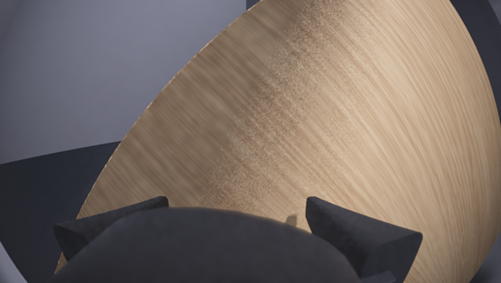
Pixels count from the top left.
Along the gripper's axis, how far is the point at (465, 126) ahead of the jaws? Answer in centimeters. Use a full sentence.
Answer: The approach depth from the fingertips to the point at (465, 126) is about 2.0 centimeters.
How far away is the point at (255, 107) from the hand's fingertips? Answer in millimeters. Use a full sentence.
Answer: Distance from the claw tips to the point at (255, 107) is estimated at 66 millimeters.
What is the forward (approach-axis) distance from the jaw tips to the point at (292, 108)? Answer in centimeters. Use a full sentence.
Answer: The approach depth from the fingertips to the point at (292, 108) is about 1.5 centimeters.
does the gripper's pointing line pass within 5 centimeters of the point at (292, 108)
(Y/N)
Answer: N
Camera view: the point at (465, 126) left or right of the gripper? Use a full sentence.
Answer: Aligning the TCP with the point at (465, 126) requires a shift to the right.
